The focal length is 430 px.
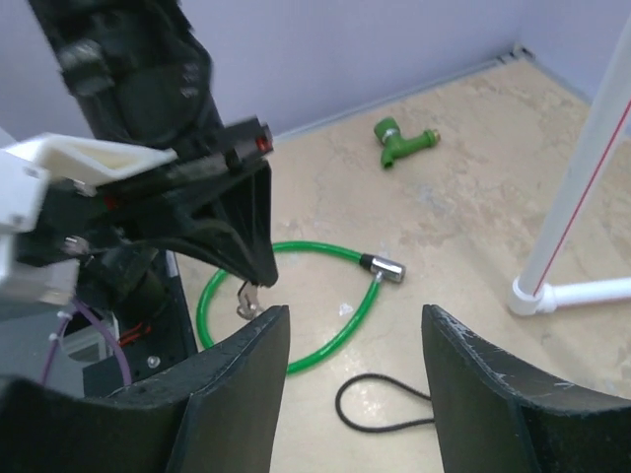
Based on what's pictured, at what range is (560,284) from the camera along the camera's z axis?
0.491 m

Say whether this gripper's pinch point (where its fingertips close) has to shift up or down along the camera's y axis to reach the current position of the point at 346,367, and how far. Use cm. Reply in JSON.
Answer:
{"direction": "down", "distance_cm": 11.8}

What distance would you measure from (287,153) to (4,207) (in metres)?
0.609

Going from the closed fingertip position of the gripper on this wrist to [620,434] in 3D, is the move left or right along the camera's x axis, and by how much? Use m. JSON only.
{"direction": "right", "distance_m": 0.017}

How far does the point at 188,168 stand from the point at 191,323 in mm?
406

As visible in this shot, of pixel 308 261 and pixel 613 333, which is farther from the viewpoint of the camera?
pixel 308 261

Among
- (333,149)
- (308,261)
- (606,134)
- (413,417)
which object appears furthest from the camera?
(333,149)

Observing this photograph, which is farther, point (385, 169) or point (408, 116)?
point (408, 116)

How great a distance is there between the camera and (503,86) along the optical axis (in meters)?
0.739

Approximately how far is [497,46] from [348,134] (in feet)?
1.284

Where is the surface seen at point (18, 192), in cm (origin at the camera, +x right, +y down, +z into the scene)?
(-8.0, -1.2, 12.3)

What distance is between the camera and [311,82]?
75.3cm

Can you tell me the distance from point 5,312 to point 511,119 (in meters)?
0.718

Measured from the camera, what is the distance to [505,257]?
527 mm

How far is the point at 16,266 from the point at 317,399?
0.384 m

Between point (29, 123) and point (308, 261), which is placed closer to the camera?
point (308, 261)

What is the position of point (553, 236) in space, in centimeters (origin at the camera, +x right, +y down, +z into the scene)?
(20.8, -0.1, 35.4)

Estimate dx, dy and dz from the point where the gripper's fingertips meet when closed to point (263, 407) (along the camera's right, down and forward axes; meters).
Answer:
(-0.027, 0.016, -0.035)

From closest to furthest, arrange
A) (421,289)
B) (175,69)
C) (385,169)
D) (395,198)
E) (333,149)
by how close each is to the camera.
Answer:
(175,69) < (421,289) < (395,198) < (385,169) < (333,149)

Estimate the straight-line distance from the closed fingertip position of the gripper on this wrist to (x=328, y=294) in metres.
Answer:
0.394

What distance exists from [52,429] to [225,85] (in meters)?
0.724

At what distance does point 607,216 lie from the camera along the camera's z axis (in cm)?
53.8

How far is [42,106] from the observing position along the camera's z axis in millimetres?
642

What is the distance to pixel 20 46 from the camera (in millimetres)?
582

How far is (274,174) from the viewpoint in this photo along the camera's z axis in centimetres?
68.6

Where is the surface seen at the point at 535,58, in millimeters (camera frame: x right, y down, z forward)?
(430, -349, 796)

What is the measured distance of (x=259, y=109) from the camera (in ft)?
2.486
